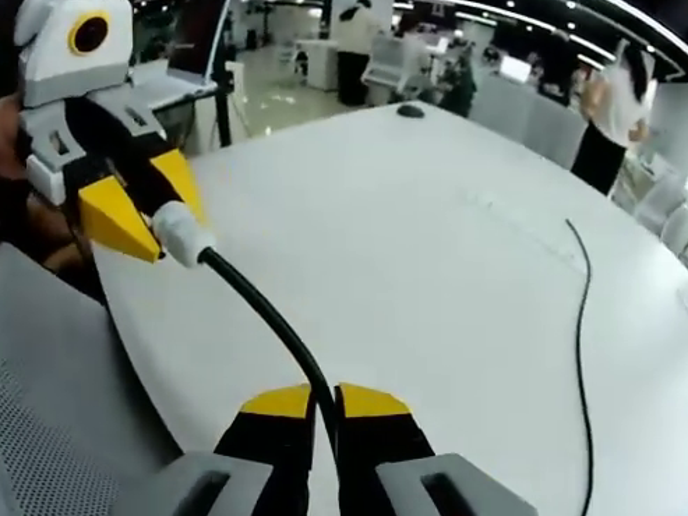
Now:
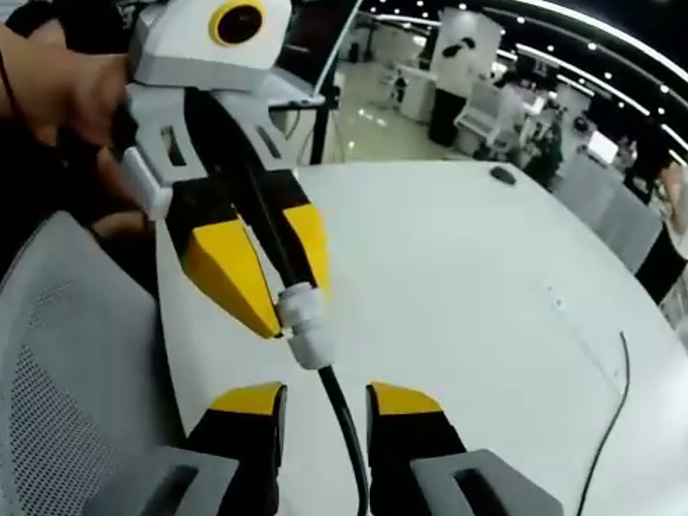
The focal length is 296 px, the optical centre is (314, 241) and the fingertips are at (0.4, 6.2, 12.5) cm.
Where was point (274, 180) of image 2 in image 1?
[141, 142]
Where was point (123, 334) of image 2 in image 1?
[83, 339]
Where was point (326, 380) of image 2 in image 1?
[218, 268]
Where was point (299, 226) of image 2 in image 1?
[165, 168]
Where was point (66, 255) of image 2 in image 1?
[18, 278]
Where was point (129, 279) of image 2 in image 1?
[78, 293]
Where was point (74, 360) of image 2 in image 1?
[45, 369]
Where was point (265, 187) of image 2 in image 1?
[135, 149]
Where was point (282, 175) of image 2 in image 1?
[149, 136]
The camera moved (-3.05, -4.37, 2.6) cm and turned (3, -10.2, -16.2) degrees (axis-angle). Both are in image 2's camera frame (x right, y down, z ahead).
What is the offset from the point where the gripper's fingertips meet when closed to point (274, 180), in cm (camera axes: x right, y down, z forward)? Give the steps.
Same point in image 1: (141, 142)
Lens distortion: too large to triangulate
Depth ~ 13.7 cm
Right of the camera = (x - centre x) * depth / focal length = (274 - 314) * 13.7 / 296 = -1.9 cm
Down from the camera = (y - centre y) * depth / focal length = (180 - 241) * 13.7 / 296 = -2.8 cm
Offset = (right, down, depth) - fingertips = (-1.9, -2.8, 13.7) - (0.4, 6.2, 12.5) = (-2.3, -9.0, 1.2) cm
Between the fingers? no
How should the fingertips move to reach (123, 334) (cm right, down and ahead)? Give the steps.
Same point in image 1: (83, 339)
Lens distortion: too large to triangulate
Depth ~ 23.8 cm
Right of the camera ~ -19.0 cm
Down from the camera ~ 9.2 cm
Offset = (right, down, depth) - fingertips = (-19.0, 9.2, 23.8) - (0.4, 6.2, 12.5) = (-19.4, 3.0, 11.3) cm
Between the fingers? no
